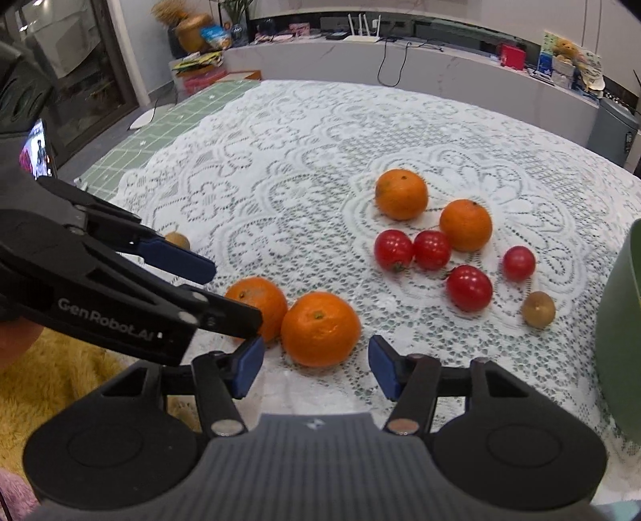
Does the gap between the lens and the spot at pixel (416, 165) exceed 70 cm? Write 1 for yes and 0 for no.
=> 0
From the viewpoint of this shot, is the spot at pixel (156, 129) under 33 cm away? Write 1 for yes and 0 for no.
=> 0
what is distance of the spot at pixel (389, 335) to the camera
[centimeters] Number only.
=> 19.2
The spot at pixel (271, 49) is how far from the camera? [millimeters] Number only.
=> 1541
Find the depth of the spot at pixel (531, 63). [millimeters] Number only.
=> 1088
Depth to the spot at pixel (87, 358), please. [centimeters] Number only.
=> 16.9
